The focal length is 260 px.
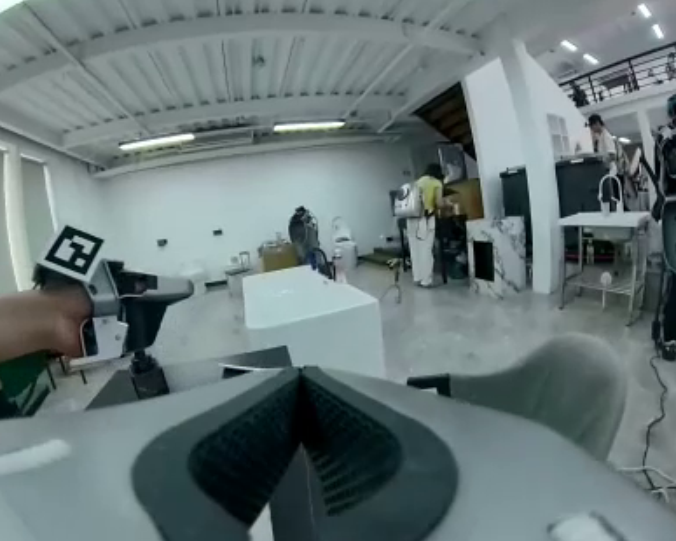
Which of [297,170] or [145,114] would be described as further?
[297,170]

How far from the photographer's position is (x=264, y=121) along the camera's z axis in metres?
3.71

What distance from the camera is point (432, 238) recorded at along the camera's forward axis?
10.416 feet

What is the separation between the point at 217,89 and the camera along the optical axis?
258.0 centimetres

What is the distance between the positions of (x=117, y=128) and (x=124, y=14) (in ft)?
6.76

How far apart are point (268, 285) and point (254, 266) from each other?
2.64 m

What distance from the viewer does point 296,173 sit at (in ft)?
14.58

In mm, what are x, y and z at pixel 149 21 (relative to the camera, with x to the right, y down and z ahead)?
(-1442, -1929, 1202)

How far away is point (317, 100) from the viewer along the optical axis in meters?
3.37

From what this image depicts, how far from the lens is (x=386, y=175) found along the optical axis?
191.72 inches

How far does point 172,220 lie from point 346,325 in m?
4.07

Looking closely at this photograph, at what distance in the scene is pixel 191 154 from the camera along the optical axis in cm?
374.6

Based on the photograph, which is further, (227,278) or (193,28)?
(227,278)

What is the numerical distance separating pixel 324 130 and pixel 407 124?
162.5 cm

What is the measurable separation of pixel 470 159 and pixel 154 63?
4.82 metres

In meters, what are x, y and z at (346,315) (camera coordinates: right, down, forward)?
(0.049, 0.242, 1.447)

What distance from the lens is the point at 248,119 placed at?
365.1cm

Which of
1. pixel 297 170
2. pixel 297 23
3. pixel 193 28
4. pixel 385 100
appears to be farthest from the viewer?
pixel 297 170

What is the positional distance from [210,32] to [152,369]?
2381mm

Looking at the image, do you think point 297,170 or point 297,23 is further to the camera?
point 297,170

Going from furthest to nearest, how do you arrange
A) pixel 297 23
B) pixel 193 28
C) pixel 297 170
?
pixel 297 170
pixel 297 23
pixel 193 28

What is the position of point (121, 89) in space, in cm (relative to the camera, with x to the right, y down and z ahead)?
(-236.7, -195.4, 191.8)

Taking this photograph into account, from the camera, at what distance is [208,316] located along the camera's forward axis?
313.0cm
